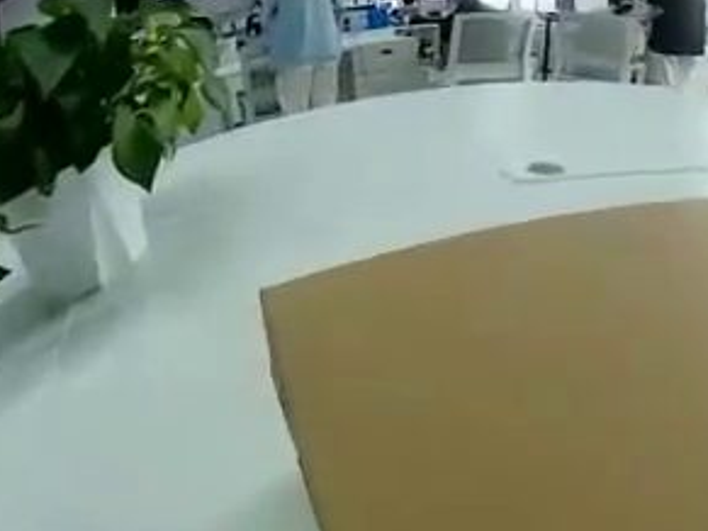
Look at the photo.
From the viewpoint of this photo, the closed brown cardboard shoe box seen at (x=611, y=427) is 10.1 cm away.
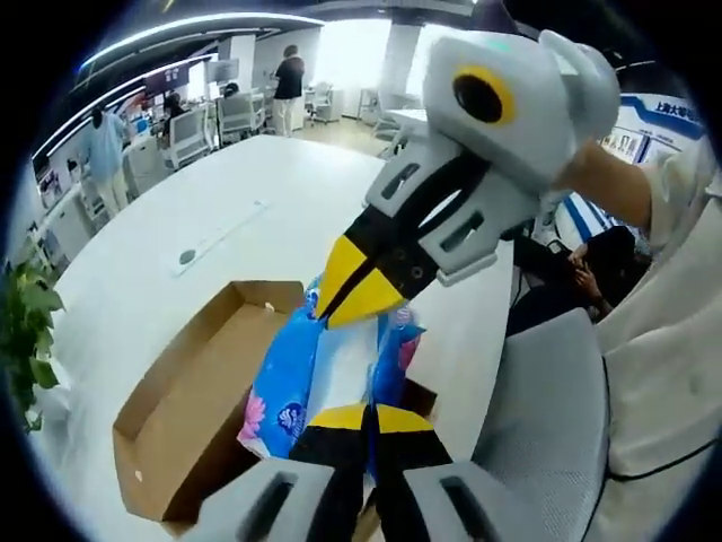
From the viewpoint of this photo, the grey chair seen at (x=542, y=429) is 21.7 cm away.
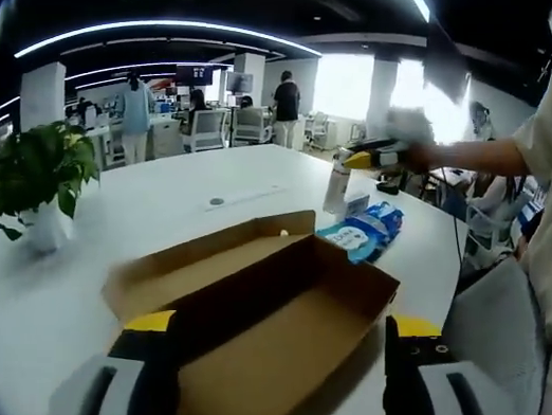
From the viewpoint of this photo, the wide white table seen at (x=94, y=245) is 37.6 cm away.
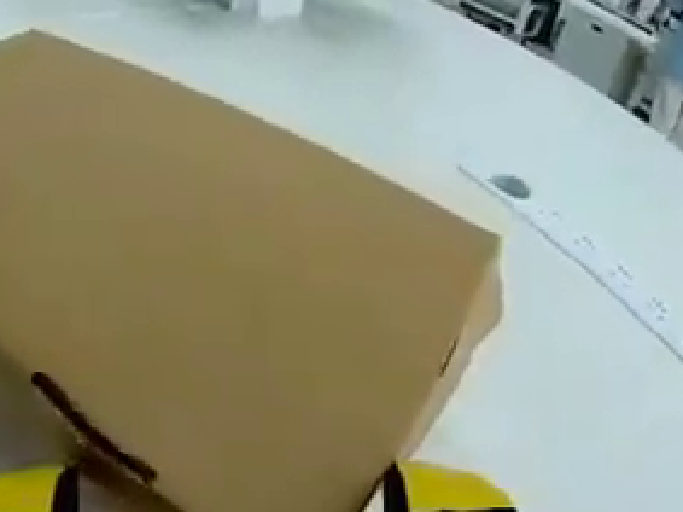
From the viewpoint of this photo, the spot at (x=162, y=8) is 61.3 cm away.
